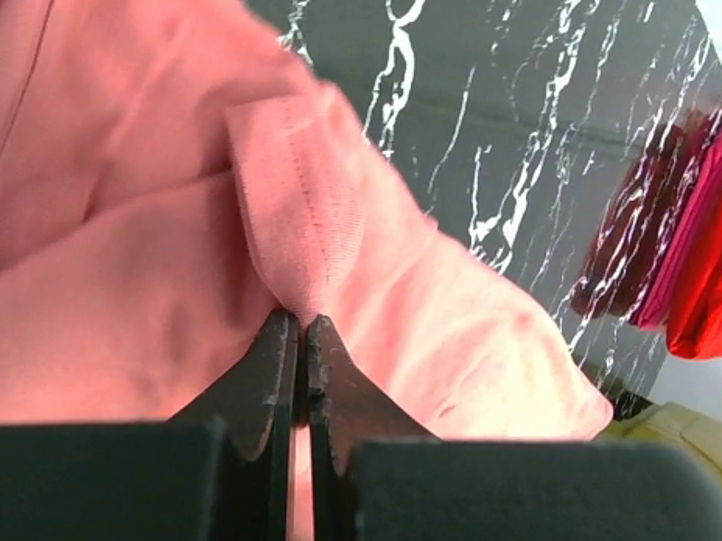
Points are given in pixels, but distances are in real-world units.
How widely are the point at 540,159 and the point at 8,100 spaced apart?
10.74 inches

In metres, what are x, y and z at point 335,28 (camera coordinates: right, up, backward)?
(-0.008, 0.074, -0.183)

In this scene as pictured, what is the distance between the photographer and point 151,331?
0.15 m

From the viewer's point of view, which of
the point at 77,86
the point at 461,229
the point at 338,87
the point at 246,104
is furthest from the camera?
the point at 461,229

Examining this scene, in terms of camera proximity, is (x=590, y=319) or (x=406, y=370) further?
(x=590, y=319)

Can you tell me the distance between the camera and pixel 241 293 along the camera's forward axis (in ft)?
0.53

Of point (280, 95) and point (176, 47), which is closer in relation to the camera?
point (176, 47)

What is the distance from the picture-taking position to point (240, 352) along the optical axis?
0.554 feet

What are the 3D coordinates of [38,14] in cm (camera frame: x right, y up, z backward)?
(-5.9, 4.7, -10.4)

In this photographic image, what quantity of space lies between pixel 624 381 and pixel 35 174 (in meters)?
0.67

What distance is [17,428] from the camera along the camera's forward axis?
1.29 inches

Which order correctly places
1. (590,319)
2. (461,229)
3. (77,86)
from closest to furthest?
1. (77,86)
2. (461,229)
3. (590,319)

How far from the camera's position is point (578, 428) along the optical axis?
505 millimetres

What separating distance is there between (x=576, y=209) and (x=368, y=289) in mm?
228

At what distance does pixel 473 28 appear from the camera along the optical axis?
0.24 meters

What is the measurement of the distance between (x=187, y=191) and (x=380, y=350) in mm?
116

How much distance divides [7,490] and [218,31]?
12.6 centimetres

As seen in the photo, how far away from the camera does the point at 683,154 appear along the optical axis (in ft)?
1.73

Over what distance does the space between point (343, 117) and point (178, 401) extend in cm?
9.1

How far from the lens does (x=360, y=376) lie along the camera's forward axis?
0.325ft

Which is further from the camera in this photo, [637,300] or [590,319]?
[637,300]

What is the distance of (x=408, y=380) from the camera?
0.863ft

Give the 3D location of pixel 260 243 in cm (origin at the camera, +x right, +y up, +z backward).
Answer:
(-2.4, 0.7, -14.5)
